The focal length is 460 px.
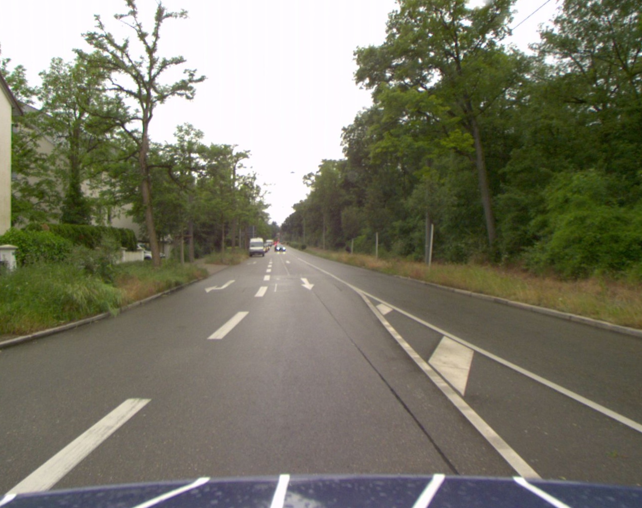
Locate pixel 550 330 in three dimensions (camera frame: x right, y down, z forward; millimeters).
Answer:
(4498, 1510, 9502)

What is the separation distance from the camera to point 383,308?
11864mm

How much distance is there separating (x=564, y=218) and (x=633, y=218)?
220 cm

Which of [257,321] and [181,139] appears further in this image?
[181,139]

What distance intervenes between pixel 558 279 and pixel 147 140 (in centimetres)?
1743

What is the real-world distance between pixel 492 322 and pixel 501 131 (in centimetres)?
3227

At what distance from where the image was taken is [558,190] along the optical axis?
70.2 feet

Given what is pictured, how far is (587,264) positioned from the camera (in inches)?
716

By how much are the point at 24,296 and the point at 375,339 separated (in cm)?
641

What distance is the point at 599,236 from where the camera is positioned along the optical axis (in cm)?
1772

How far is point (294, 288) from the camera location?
16.2 meters

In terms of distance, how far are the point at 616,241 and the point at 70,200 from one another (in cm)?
2754

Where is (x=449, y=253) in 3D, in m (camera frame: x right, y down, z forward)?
(8.78, -0.05, 32.68)

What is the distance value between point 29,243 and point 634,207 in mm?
23441

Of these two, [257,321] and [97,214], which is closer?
[257,321]

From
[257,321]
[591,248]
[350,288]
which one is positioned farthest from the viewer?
[591,248]

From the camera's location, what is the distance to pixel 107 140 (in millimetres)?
28405

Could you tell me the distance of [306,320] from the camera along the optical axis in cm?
979

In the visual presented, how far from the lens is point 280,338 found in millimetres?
8013

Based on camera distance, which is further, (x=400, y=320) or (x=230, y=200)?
(x=230, y=200)

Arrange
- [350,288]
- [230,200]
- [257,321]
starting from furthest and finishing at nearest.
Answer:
[230,200] → [350,288] → [257,321]

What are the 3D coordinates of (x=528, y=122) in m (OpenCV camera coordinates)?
(10.93, -7.02, 25.27)

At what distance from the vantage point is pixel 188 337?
27.0 ft
